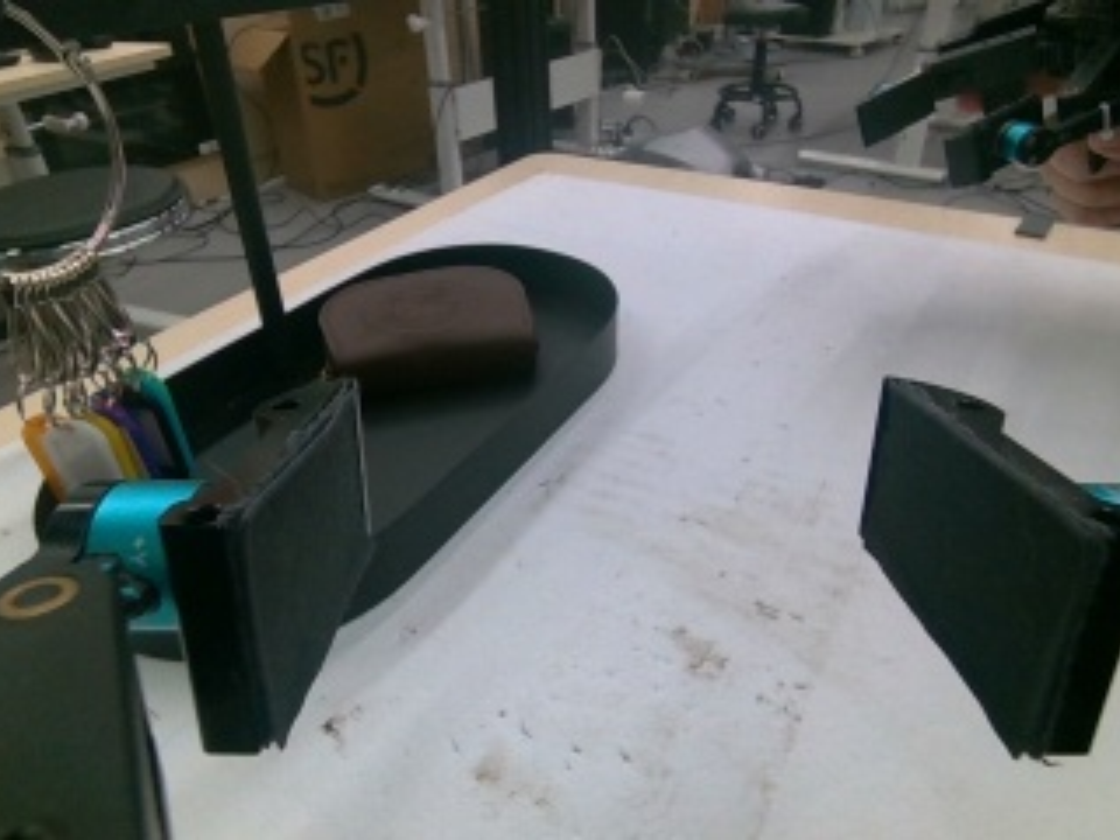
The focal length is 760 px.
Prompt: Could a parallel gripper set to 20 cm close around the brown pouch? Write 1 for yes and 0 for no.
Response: 1

